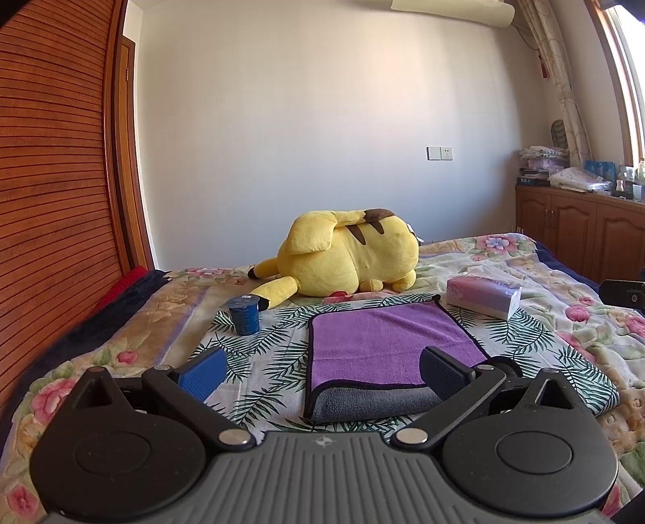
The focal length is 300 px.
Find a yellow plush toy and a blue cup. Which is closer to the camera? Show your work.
Yellow plush toy: at (351, 254), depth ≈ 76.1 cm
Blue cup: at (245, 317), depth ≈ 55.0 cm
Comparison: 55.0 < 76.1
Closer: blue cup
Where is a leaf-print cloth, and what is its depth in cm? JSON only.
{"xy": [266, 343], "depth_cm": 53.0}
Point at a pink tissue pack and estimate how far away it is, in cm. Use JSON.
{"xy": [484, 296], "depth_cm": 53.7}
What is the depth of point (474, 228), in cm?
175.0
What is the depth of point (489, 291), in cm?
52.7
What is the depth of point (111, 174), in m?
0.706
